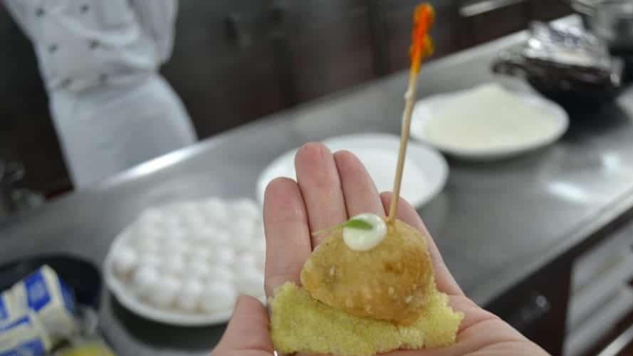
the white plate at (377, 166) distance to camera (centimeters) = 126.0
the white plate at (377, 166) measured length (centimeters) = 26.6
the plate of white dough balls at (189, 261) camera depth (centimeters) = 110.6
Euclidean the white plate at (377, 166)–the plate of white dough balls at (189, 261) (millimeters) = 326
